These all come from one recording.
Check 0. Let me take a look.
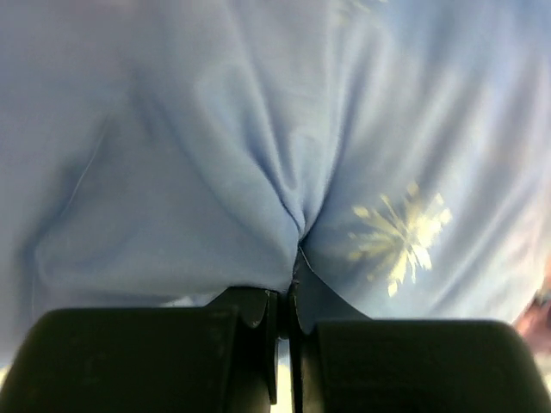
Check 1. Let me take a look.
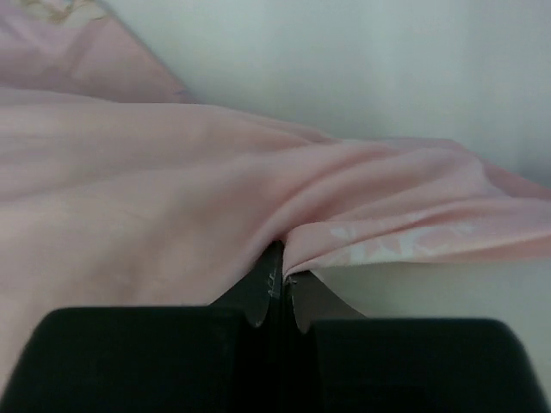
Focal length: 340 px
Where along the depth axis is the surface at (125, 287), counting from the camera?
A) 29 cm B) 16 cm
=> B
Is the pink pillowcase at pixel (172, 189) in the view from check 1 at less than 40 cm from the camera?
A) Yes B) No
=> A
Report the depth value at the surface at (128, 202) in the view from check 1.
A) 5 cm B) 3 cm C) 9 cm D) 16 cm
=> D
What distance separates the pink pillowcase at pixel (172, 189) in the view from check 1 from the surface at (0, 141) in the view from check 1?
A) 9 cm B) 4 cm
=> A
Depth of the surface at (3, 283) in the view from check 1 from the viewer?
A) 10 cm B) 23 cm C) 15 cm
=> C
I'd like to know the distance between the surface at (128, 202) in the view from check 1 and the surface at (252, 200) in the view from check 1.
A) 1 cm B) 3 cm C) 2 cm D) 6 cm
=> D
